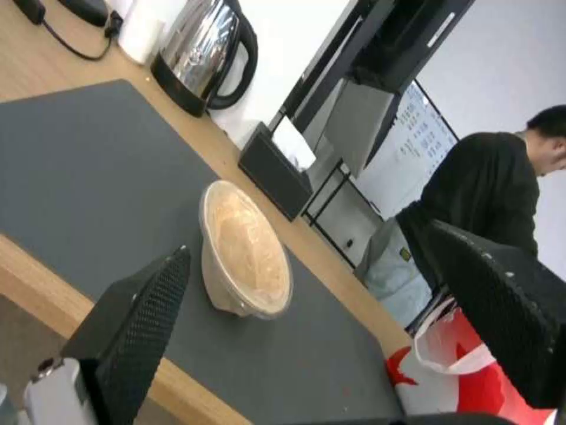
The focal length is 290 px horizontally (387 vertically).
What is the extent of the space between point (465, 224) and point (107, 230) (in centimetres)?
137.7

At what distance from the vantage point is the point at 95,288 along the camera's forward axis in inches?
10.11

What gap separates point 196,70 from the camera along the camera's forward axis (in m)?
0.665

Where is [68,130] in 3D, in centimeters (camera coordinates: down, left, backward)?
(-7.8, 26.4, -34.9)

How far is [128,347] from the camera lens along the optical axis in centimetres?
7.4

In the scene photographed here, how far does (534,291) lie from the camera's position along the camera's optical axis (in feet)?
0.245

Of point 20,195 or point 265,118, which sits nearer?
point 20,195

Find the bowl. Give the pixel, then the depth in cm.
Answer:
(245,253), 44.6 cm

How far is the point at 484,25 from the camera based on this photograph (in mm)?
2427

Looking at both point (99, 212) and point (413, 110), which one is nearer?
point (99, 212)

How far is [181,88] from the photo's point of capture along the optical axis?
0.669m

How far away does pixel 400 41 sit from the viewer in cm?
82.1

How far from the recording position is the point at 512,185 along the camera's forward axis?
46.22 inches

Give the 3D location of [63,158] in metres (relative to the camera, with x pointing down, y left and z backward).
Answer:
(-0.048, 0.245, -0.318)

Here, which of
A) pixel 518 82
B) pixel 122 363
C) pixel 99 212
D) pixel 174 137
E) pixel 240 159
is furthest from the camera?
pixel 518 82

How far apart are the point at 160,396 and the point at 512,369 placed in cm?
25.6

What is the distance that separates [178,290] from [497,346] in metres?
0.105

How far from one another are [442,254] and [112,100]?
0.523m
